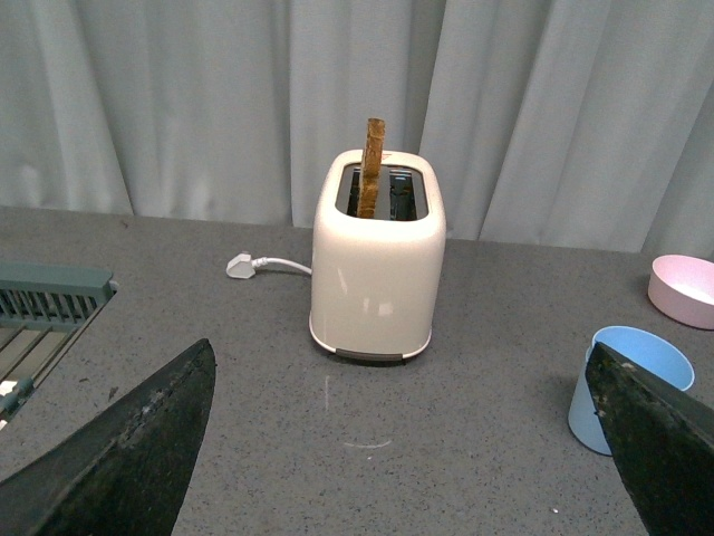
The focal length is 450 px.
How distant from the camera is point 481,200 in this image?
2.254 feet

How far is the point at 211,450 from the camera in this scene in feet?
1.27

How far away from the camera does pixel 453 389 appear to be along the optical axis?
46.0cm

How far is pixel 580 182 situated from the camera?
660 mm

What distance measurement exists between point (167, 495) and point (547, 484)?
1.253 ft

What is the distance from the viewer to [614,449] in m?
0.09

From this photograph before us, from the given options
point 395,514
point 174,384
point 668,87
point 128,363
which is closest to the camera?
point 174,384

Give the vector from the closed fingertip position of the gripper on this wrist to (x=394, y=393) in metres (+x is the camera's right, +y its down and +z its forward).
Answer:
(0.028, 0.102, 0.350)

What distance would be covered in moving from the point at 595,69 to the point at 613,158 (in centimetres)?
12.9

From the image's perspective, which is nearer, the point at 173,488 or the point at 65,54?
the point at 173,488

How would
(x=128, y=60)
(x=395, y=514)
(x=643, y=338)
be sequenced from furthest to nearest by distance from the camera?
(x=128, y=60) > (x=643, y=338) > (x=395, y=514)

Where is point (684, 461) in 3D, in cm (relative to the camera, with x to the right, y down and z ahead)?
(5.4, 3.1, 7.3)

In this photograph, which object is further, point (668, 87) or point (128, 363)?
point (668, 87)

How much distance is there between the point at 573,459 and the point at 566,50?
47.3 centimetres

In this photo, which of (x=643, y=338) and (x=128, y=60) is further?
(x=128, y=60)

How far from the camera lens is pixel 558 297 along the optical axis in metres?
0.61

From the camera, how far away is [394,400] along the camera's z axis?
17.53 inches

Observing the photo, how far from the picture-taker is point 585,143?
627mm

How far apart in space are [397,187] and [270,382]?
0.26m

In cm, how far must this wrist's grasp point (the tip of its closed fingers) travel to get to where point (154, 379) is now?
5.2

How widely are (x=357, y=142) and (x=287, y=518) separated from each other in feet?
1.62

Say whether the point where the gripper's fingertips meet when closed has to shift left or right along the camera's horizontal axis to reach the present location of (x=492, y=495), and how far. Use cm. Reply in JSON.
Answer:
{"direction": "right", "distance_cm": 10.3}

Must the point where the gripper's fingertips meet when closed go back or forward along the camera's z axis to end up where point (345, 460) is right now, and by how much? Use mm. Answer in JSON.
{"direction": "forward", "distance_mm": 285}

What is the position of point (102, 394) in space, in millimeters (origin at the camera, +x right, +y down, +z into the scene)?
(-249, 118, 433)

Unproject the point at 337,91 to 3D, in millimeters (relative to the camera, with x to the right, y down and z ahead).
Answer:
(-26, -254, 615)

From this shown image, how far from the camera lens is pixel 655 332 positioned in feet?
1.82

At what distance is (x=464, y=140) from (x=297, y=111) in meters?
0.24
